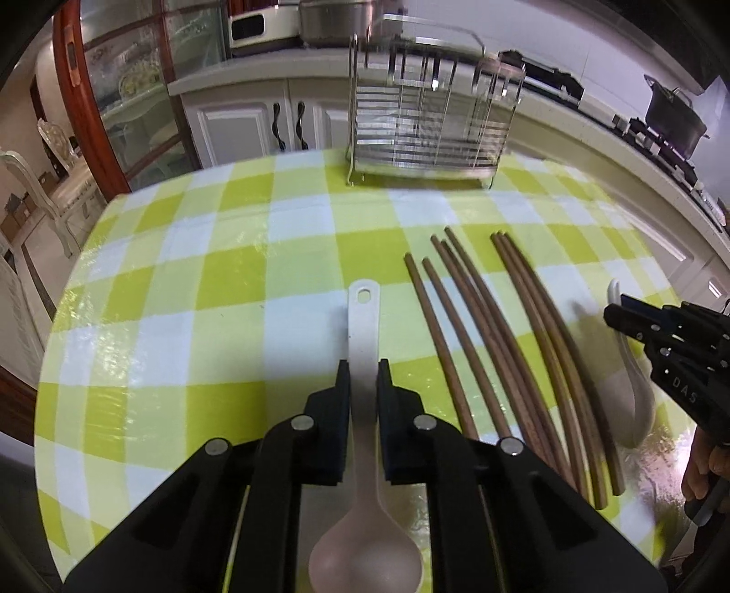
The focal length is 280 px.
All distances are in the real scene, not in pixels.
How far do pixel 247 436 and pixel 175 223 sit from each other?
223mm

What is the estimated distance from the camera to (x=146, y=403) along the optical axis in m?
0.139

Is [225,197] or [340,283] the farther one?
[225,197]

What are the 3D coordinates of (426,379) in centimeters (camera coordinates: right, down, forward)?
(3.7, 4.7, 16.0)

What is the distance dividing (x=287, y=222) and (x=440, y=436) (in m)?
0.212

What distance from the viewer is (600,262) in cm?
22.9

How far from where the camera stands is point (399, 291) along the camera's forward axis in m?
0.195

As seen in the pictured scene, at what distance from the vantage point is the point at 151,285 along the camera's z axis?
0.192 m

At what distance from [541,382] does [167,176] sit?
1139 mm

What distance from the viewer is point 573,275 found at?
213 millimetres

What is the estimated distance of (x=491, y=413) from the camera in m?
0.147

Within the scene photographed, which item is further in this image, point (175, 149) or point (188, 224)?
point (175, 149)

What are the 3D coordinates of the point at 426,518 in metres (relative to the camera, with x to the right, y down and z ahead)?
(0.033, 0.116, 0.113)

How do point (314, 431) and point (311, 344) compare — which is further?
point (311, 344)

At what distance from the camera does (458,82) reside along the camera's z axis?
0.550 feet

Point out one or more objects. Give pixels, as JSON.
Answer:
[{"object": "dark pot", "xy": [672, 113]}, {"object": "red-framed glass door", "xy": [76, 91]}, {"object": "wire utensil rack", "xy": [428, 123]}]

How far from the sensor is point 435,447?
0.068 metres

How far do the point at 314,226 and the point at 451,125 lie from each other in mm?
156
